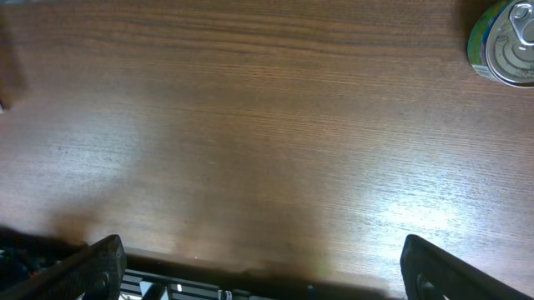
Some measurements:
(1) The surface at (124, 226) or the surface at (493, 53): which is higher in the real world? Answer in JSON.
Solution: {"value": "surface at (493, 53)"}
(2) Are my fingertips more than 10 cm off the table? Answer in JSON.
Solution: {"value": true}
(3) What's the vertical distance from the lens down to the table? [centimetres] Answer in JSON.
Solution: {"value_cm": 29}
